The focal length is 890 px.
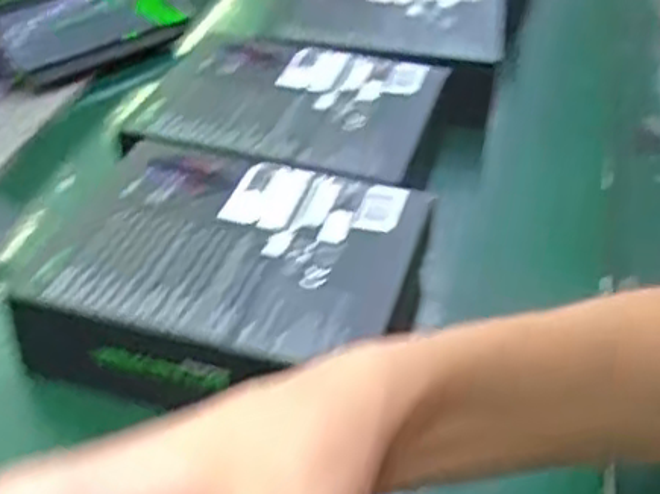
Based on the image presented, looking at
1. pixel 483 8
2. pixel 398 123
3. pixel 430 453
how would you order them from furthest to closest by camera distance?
pixel 483 8 → pixel 398 123 → pixel 430 453

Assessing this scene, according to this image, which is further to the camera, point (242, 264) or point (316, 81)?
point (316, 81)

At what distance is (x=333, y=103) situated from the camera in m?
0.574

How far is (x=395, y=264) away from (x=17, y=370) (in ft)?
0.666

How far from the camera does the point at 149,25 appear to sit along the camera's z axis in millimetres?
735

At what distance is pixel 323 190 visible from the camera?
50.0 centimetres

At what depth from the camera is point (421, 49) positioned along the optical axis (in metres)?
0.715

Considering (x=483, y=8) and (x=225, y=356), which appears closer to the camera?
(x=225, y=356)

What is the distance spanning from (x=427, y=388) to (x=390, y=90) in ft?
1.272

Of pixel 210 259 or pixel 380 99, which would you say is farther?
pixel 380 99

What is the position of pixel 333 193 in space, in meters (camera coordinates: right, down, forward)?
(0.002, -0.030, 0.499)

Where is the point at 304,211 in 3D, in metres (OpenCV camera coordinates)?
(-0.014, -0.020, 0.486)

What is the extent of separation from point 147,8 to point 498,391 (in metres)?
0.564

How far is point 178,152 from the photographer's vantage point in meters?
0.522

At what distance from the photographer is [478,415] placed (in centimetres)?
25.9

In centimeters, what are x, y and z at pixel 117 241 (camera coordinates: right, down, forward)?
(-11.1, -0.3, 45.9)

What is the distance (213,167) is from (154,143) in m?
0.042

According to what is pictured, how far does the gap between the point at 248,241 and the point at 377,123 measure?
0.151 metres

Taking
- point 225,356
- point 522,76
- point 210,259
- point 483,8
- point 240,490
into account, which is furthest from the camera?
point 522,76

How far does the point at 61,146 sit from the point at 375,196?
9.87 inches

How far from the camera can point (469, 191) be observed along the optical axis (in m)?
0.686

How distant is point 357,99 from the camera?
0.590 meters

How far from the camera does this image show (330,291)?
0.436 m
